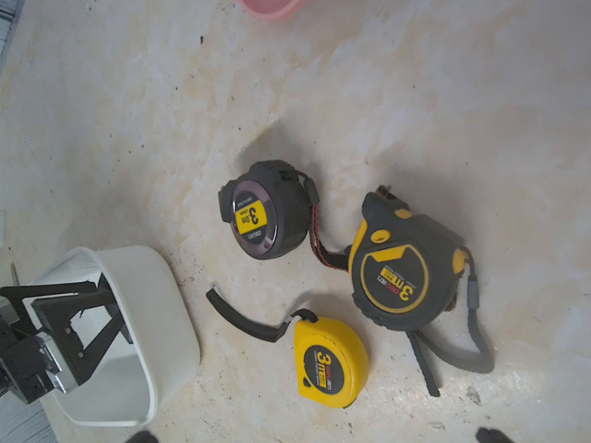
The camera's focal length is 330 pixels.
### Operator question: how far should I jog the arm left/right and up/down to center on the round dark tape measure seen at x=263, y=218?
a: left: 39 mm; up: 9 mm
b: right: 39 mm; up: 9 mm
a: left: 39 mm; up: 9 mm

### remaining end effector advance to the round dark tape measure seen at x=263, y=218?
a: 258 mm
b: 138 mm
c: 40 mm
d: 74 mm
b: 138 mm

